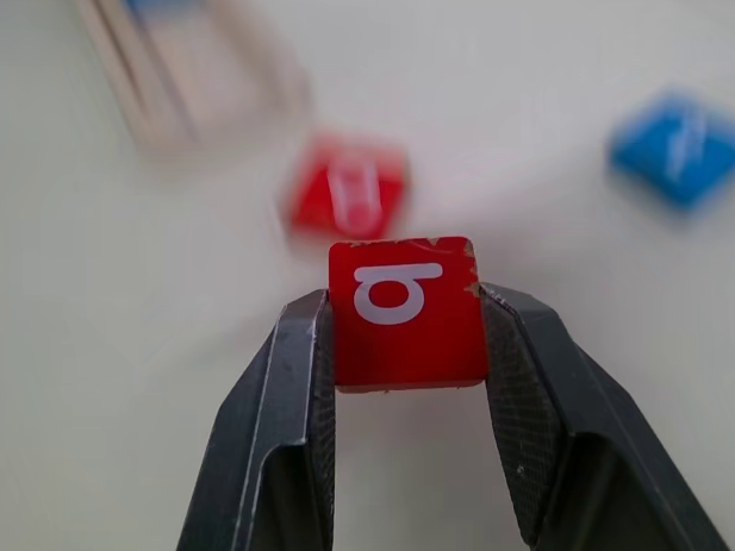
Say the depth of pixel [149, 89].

Maybe 170 millimeters.

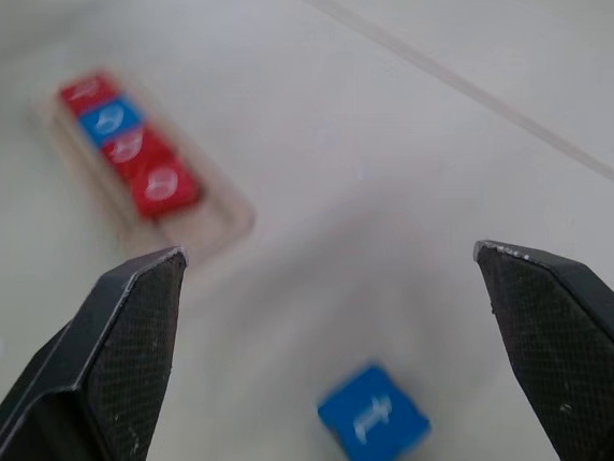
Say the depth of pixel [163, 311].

Maybe 84 millimeters.

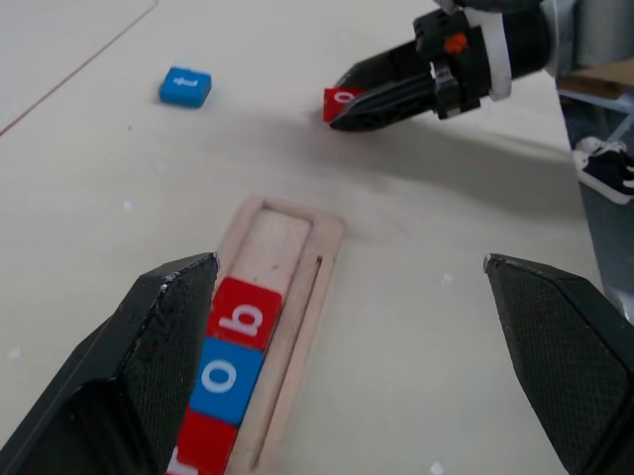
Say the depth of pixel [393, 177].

Maybe 245 millimeters.

